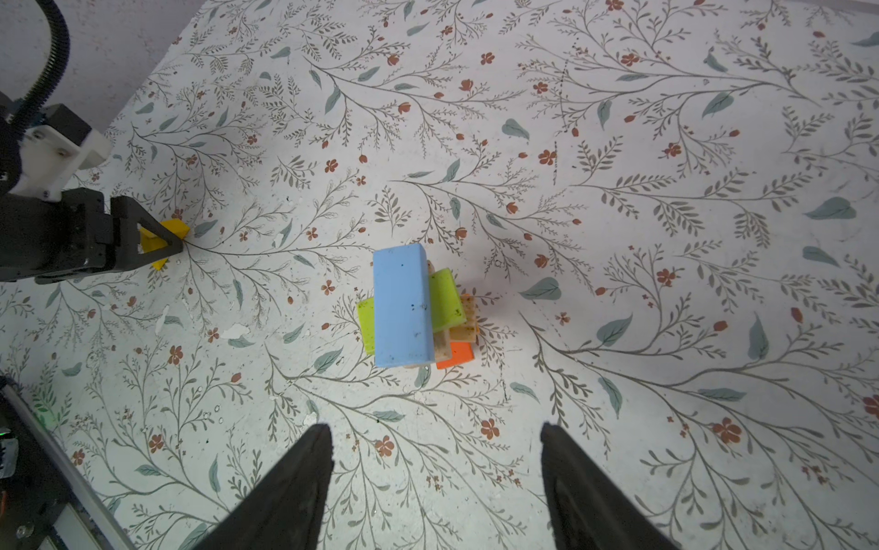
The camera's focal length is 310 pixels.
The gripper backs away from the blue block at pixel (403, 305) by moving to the right.
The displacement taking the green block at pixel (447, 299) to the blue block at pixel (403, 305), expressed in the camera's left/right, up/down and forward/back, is 2.3 centimeters to the left, 0.1 centimeters down and 1.2 centimeters back.
